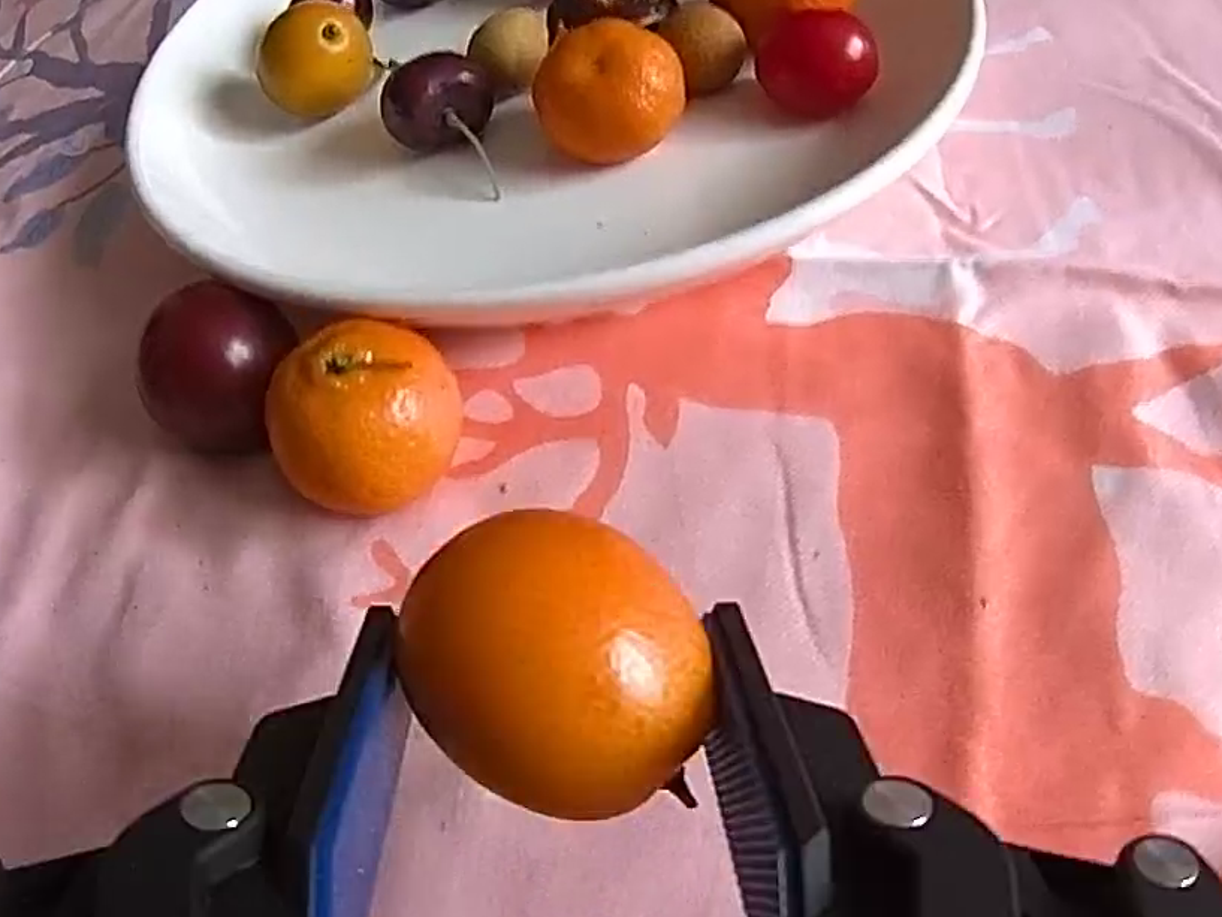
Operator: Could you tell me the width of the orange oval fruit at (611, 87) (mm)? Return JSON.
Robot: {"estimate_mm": 36}
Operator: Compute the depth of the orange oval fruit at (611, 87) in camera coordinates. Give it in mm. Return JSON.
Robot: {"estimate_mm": 215}
